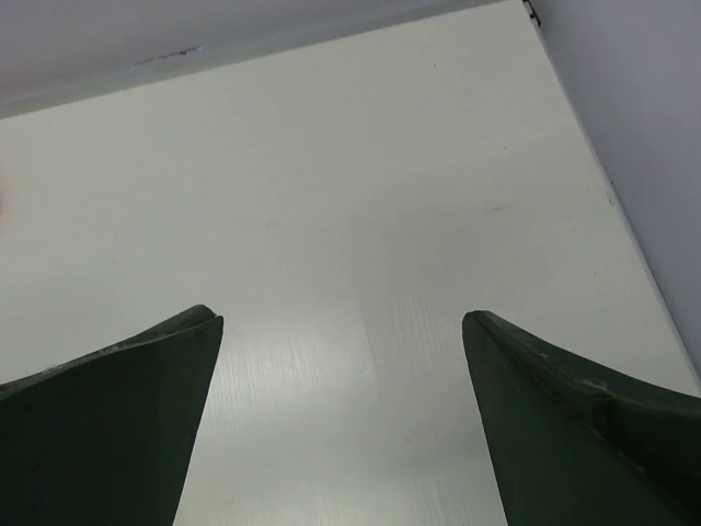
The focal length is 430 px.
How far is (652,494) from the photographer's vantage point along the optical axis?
2.39 inches

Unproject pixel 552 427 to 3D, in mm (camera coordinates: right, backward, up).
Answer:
(40, -84, -33)

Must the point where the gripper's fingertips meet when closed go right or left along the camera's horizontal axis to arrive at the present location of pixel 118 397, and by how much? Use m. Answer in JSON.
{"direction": "left", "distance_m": 0.043}

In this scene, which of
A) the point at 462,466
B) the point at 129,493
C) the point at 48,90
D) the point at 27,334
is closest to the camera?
the point at 129,493

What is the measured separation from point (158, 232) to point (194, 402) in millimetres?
411

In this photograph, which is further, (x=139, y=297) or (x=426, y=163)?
(x=426, y=163)

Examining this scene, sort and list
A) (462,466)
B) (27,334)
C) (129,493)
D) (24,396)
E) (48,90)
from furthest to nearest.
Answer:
(48,90) → (27,334) → (462,466) → (129,493) → (24,396)

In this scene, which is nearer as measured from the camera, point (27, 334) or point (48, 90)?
point (27, 334)

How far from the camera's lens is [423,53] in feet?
1.83

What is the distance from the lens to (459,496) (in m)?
0.40

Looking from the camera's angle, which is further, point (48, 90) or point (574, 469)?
point (48, 90)

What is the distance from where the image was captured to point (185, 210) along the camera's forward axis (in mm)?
493

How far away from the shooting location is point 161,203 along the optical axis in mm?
498

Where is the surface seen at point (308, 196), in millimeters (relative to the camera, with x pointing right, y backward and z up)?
(-52, -496, 75)

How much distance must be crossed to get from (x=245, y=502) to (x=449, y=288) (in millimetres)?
295

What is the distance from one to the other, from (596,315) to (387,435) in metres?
0.26

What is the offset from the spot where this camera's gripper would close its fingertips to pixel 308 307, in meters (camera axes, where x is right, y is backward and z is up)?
(-0.045, -0.305, -0.030)

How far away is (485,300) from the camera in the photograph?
457 millimetres

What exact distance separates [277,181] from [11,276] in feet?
1.06

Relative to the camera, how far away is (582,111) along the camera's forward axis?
538 millimetres

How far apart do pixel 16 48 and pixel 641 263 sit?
78.4 cm

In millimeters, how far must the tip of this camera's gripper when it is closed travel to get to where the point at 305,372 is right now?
306

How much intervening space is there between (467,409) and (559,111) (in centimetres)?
37.9

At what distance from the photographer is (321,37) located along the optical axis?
576mm

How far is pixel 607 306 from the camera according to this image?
457mm

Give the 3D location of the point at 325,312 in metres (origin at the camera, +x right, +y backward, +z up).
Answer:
(-0.028, -0.452, -0.054)

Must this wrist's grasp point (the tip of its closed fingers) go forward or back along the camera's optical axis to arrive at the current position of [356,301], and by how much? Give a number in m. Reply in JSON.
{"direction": "forward", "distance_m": 0.306}
